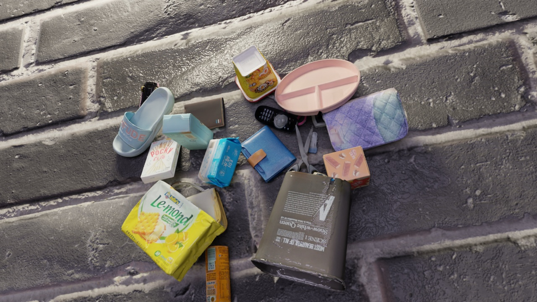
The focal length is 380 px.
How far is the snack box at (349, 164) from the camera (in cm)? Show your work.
Edge pixels: (327, 174), (367, 164)
True size ≈ 10.2 cm
Size in pixels = √((367 - 327)² + (174 - 164)²) = 41 px
Depth = focal length · true size / size in pixels = 380 · 10.2 / 41 = 94.5 cm
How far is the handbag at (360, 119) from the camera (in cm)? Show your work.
Edge pixels: (328, 135), (405, 111)
True size ≈ 20.2 cm
Size in pixels = √((405 - 328)² + (135 - 111)²) = 81 px
Depth = focal length · true size / size in pixels = 380 · 20.2 / 81 = 94.8 cm
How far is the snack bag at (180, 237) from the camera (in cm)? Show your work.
Edge pixels: (214, 188), (151, 259)
True size ≈ 22.9 cm
Size in pixels = √((214 - 151)² + (259 - 188)²) = 95 px
Depth = focal length · true size / size in pixels = 380 · 22.9 / 95 = 91.6 cm
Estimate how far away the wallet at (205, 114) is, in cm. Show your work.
Edge pixels: (184, 112), (224, 112)
True size ≈ 11.7 cm
Size in pixels = 224 - 184 = 40 px
Depth = focal length · true size / size in pixels = 380 · 11.7 / 40 = 111.2 cm
